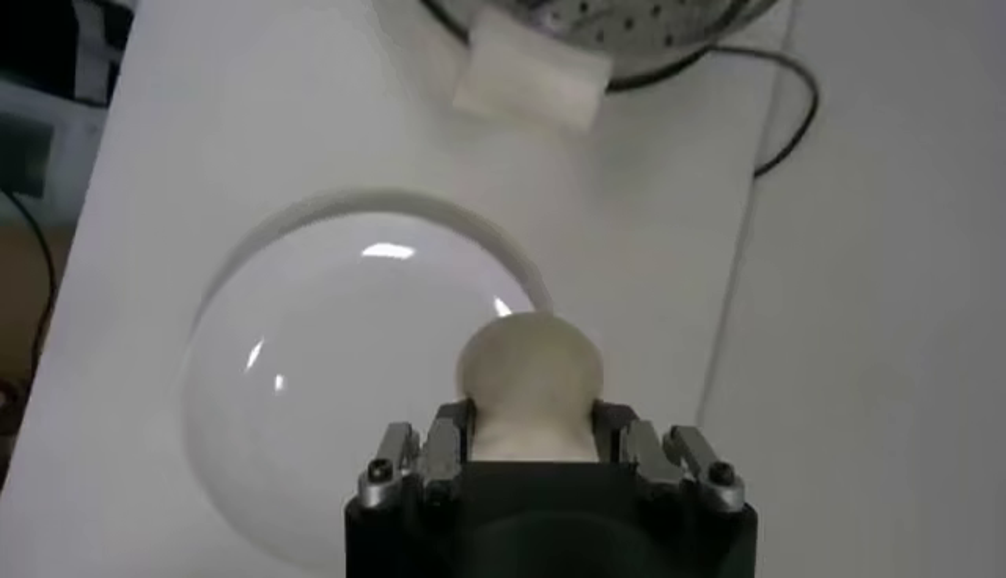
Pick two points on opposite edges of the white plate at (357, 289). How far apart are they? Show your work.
True size: about 31.3 cm
Edge pixels: (215, 503), (448, 206)
Apparent size = sqrt((448 - 215)^2 + (503 - 206)^2) = 377 px
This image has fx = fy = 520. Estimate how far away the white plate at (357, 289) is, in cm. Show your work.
Distance = focal length * true size / apparent size = 520 * 31.3 / 377 = 43.2 cm
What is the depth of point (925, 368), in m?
0.606
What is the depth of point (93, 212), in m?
0.407
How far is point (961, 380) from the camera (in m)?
0.620
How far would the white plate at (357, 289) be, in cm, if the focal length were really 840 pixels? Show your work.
Distance = focal length * true size / apparent size = 840 * 31.3 / 377 = 69.7 cm
